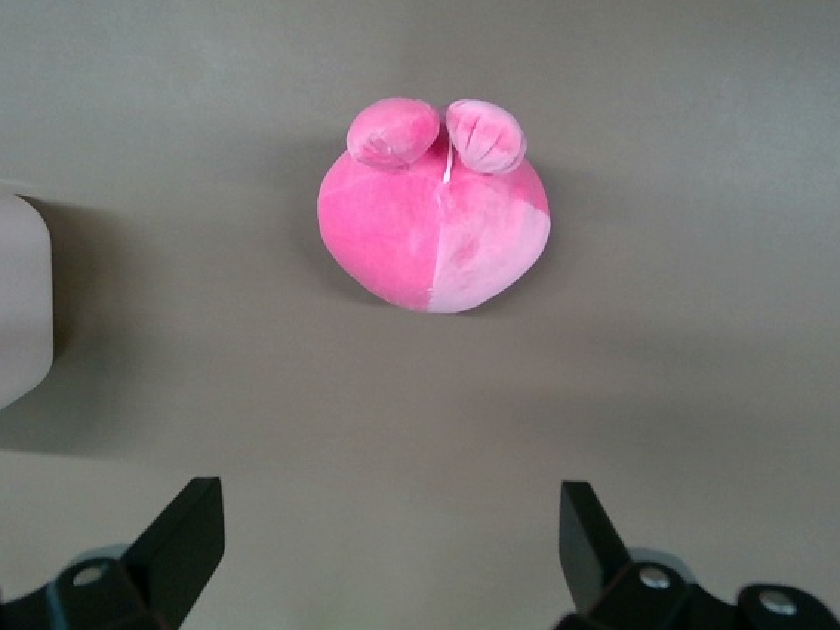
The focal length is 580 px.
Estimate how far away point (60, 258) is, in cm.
54.6
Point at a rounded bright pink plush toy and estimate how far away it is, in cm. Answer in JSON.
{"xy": [434, 217], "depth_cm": 39.0}
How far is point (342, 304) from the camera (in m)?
0.553
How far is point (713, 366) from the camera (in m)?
0.562
